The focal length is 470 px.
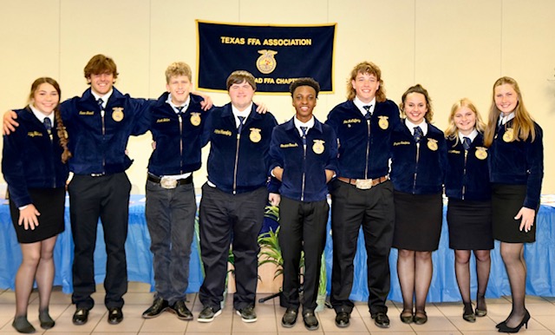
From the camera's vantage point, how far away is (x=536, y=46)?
5.45 meters

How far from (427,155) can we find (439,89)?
3003 mm

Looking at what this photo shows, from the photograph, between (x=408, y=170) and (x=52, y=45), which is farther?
(x=52, y=45)

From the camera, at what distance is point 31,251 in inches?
105

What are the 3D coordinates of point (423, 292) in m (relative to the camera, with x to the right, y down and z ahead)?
(0.91, 0.78, 2.91)

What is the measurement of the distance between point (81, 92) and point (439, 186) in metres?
4.18

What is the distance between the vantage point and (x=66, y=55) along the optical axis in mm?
5211

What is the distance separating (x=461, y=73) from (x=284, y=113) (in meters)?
2.13

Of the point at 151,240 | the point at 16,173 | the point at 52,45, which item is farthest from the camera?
the point at 52,45

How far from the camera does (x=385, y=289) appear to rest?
2.90m

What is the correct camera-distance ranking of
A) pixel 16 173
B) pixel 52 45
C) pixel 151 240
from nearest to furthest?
pixel 16 173 < pixel 151 240 < pixel 52 45

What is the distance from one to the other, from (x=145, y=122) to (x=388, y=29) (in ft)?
11.5

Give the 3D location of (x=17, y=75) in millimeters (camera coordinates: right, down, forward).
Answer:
(-2903, -1022, 5207)

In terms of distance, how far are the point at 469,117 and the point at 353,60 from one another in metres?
2.70

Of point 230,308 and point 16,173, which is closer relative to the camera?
point 16,173

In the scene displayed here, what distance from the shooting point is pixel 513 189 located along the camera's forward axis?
2.76m

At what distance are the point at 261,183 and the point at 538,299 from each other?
7.51 ft

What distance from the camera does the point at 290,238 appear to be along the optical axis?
2803 mm

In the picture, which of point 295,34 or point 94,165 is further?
point 295,34

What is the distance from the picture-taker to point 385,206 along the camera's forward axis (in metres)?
2.80

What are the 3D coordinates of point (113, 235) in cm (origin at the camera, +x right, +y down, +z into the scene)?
(-100, 42, 284)

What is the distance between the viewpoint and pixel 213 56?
204 inches

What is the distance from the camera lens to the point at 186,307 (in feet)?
9.89
